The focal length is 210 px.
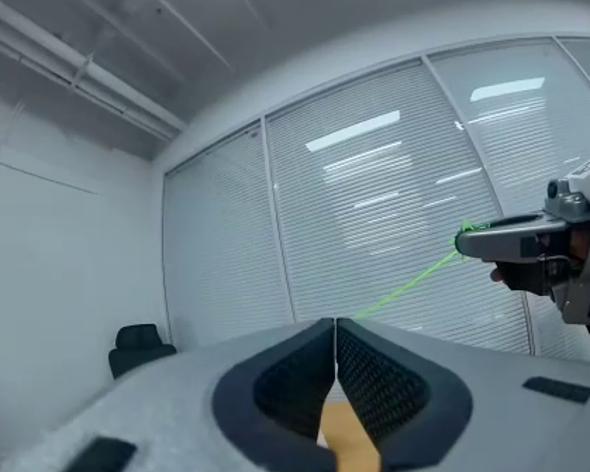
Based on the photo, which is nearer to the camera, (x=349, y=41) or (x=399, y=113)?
(x=399, y=113)

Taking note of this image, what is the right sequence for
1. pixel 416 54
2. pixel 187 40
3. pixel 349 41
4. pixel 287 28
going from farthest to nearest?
pixel 187 40, pixel 287 28, pixel 349 41, pixel 416 54

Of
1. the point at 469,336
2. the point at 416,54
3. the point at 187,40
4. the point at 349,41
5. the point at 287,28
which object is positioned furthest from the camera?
the point at 187,40

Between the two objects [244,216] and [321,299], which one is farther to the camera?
[244,216]

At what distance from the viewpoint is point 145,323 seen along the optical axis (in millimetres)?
1529

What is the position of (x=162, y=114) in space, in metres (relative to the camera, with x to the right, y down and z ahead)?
(-1.175, -1.000, 1.563)

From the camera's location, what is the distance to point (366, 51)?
3.529 ft

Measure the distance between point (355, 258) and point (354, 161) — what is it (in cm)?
50.7

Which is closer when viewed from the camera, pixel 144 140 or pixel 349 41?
pixel 349 41

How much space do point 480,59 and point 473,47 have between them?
0.124 meters

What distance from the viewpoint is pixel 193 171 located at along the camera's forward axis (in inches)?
64.14

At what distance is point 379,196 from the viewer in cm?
96.0

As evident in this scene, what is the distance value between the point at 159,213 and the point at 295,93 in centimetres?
148.1

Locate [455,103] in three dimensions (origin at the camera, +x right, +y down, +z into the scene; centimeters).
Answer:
(82.2, -69.6, 78.9)

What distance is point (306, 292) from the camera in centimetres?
107.6

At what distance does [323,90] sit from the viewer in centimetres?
116.8

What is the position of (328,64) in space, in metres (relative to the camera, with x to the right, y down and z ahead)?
(0.193, -1.189, 1.192)

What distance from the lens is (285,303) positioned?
1118 millimetres

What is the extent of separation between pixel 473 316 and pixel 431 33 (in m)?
1.770

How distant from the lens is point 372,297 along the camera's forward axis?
3.044 feet

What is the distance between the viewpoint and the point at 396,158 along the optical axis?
0.938 meters

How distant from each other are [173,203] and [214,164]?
0.518 metres

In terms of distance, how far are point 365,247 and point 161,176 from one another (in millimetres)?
1907
